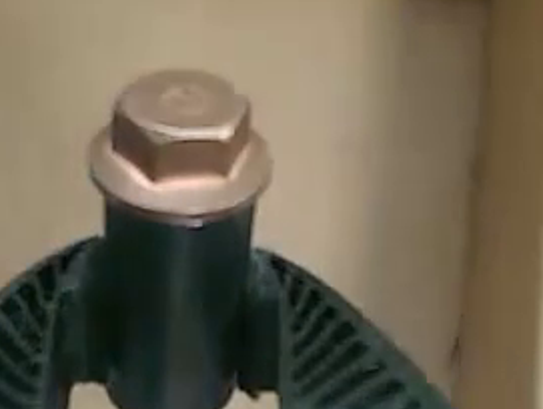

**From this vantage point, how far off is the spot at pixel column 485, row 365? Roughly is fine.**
Roughly 18cm.

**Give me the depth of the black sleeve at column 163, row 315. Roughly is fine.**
Roughly 11cm.

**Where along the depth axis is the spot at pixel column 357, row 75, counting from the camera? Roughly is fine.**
Roughly 22cm.

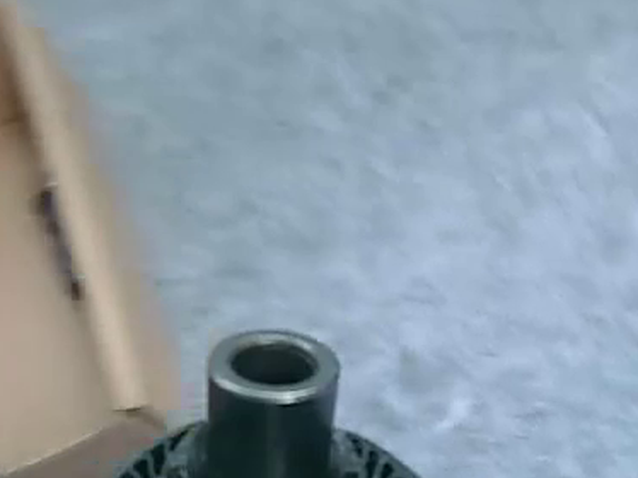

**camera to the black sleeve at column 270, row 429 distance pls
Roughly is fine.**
Roughly 10cm.

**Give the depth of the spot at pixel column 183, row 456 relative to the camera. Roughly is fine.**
Roughly 11cm.

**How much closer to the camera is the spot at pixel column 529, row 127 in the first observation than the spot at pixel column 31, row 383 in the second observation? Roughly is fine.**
6cm.

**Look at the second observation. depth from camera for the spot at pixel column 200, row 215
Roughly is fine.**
Roughly 26cm.

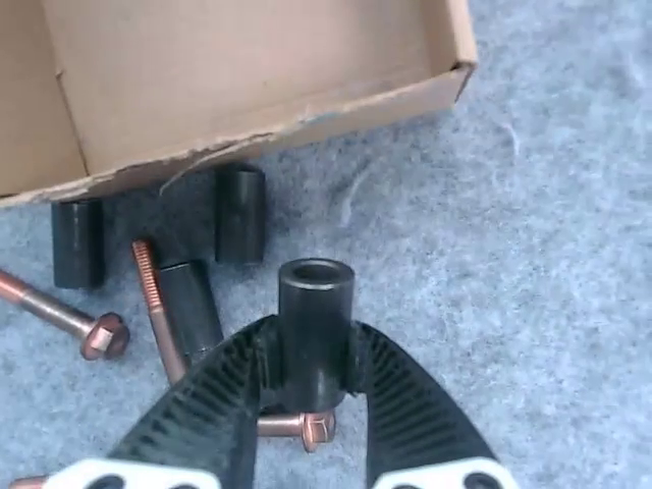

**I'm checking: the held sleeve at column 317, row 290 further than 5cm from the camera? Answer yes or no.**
Yes.

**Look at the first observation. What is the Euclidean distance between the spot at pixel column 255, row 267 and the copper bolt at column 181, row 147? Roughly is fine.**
Roughly 3cm.

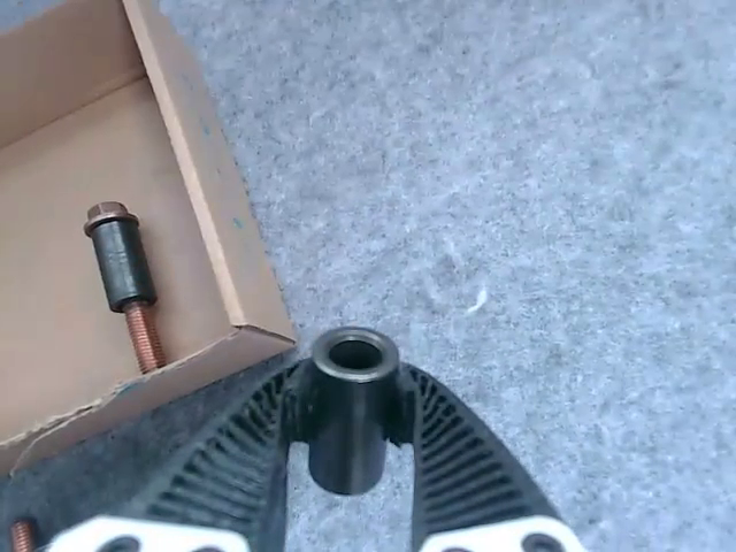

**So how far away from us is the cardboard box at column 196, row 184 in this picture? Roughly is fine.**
Roughly 17cm.

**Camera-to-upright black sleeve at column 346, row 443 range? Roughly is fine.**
Roughly 11cm.

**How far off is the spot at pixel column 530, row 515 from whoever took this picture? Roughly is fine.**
Roughly 8cm.

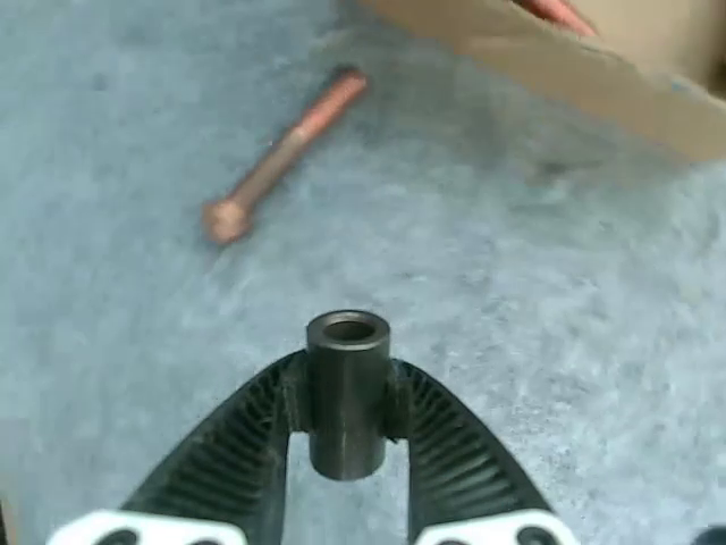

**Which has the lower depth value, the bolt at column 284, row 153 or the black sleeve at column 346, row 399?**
The black sleeve.

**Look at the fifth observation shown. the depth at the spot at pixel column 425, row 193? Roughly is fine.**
Roughly 19cm.

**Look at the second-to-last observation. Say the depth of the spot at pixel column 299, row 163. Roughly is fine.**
Roughly 22cm.

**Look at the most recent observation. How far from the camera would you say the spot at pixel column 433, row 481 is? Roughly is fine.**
Roughly 9cm.

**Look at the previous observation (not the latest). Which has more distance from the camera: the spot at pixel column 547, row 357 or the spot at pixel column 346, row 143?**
The spot at pixel column 346, row 143.

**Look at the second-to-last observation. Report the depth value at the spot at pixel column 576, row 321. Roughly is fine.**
Roughly 19cm.

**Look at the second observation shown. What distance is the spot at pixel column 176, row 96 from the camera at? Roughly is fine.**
Roughly 28cm.

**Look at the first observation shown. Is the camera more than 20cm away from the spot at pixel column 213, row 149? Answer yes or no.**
No.

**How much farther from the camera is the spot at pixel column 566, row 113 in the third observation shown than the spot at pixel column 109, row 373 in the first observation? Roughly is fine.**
4cm.

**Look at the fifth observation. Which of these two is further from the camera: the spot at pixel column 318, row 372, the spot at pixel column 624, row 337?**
The spot at pixel column 624, row 337.

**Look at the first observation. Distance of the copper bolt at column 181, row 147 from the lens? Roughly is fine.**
Roughly 9cm.

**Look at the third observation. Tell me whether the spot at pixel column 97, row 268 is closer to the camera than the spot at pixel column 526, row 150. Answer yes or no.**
No.

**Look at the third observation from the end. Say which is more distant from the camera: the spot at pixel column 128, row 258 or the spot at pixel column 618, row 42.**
The spot at pixel column 128, row 258.

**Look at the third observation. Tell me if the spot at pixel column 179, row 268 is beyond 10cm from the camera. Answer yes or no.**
Yes.

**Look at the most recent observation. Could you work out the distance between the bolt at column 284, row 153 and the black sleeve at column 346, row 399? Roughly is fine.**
Roughly 10cm.

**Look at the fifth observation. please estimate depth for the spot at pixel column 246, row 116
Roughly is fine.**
Roughly 19cm.

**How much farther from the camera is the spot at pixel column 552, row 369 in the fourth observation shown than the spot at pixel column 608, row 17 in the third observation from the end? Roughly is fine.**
3cm.

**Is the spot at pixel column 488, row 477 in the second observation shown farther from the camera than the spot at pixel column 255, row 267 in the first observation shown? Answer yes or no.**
Yes.

